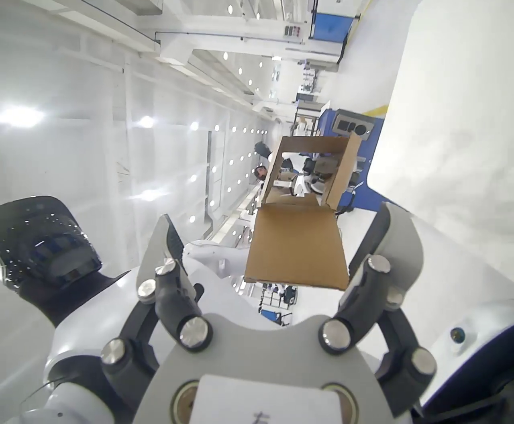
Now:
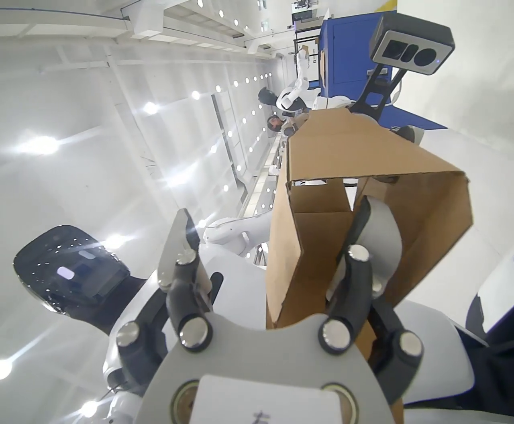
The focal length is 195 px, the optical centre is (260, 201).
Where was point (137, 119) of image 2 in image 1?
[129, 126]
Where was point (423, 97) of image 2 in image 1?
[390, 185]
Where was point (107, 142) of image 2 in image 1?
[91, 137]
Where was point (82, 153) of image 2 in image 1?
[60, 137]
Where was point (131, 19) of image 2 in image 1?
[162, 44]
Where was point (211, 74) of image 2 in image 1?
[215, 114]
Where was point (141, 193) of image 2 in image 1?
[104, 197]
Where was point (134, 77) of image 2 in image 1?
[143, 91]
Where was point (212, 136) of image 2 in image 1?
[196, 166]
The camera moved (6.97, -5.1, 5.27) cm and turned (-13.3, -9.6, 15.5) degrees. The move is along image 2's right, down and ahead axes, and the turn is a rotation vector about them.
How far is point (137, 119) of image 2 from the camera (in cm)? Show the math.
Match in image 1: (129, 126)
Lens distortion: too large to triangulate
Depth ≈ 372.6 cm
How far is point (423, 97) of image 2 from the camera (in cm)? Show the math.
Match in image 1: (390, 185)
Lens distortion: too large to triangulate
Depth ≈ 39.8 cm
